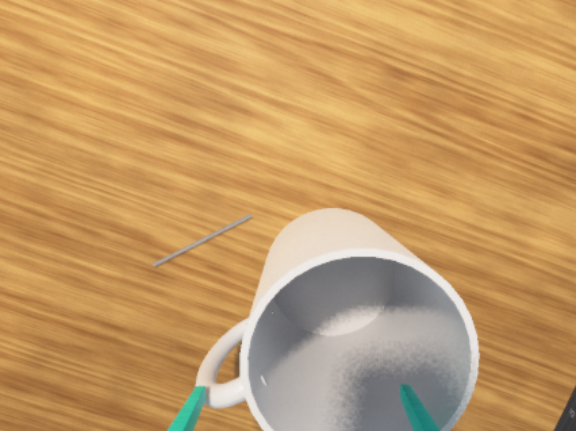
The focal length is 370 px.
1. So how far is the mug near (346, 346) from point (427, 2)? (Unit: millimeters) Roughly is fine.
224 mm
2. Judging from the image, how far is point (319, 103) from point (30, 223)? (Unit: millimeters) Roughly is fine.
207 mm
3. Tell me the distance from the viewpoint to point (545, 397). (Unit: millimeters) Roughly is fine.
265 mm
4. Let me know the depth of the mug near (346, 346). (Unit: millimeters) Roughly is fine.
240 mm
